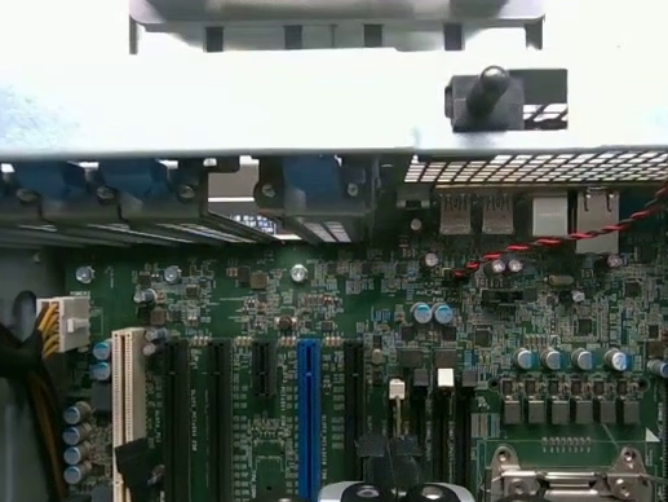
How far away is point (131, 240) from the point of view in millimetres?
209

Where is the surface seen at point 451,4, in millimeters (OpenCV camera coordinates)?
(57, -119, 250)

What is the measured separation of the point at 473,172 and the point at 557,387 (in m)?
0.11

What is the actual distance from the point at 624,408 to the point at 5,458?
26.6 cm

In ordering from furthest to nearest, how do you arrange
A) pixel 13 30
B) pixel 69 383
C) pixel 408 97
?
pixel 13 30
pixel 69 383
pixel 408 97

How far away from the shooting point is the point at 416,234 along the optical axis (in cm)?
23.2

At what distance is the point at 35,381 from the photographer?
21.9 cm

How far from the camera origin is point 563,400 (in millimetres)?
220

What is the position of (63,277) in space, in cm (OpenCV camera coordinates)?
(-12.9, 1.3, 24.6)

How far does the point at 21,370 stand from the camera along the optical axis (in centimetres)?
18.9

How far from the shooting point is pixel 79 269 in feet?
0.79

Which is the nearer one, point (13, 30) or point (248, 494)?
point (248, 494)

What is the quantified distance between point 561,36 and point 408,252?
0.420ft

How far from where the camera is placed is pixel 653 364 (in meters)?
0.22

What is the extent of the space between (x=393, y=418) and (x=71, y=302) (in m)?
0.15

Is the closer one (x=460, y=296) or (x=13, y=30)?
(x=460, y=296)

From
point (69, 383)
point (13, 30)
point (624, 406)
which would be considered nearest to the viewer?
point (624, 406)

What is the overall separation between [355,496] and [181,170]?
0.09m

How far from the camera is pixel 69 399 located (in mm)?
240

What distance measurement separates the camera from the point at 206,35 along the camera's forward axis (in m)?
0.26

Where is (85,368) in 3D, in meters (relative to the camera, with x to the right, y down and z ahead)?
(-0.117, 0.055, 0.240)

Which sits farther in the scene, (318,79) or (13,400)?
(13,400)

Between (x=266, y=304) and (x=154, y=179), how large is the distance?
0.12 m
